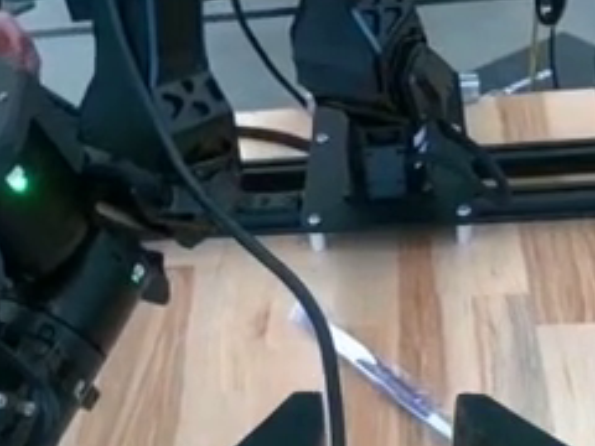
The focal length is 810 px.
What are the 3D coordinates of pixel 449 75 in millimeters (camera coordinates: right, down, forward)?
(108, -103, 577)

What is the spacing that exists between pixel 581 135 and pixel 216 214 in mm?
391

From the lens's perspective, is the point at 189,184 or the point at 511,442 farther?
the point at 189,184

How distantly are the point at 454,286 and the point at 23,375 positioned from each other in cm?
31.8

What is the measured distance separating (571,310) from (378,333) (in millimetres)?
125

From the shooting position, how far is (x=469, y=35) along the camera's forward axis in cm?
257.3

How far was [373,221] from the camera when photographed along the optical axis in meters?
0.589

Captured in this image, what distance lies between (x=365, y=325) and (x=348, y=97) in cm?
15.0

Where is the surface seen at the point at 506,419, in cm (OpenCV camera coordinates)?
(2.5, 2.3, 9.3)

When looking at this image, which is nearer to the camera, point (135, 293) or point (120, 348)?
point (135, 293)

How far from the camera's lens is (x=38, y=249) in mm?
323

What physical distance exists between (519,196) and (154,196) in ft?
1.039

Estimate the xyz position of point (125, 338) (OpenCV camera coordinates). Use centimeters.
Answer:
(-11.8, 8.0, 54.9)

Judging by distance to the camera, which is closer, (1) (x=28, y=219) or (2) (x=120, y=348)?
(1) (x=28, y=219)

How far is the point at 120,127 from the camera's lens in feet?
1.216

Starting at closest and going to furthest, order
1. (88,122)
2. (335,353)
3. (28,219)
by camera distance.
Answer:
(28,219), (88,122), (335,353)

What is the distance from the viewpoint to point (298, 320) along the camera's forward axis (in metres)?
0.540

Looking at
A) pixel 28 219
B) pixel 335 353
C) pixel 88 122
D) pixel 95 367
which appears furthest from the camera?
pixel 335 353

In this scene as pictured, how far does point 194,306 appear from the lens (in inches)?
22.21

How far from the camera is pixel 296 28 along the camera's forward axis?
1.668ft

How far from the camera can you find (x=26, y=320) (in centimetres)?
32.2

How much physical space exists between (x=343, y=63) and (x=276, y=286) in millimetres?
161

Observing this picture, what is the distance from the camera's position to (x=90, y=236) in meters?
0.349
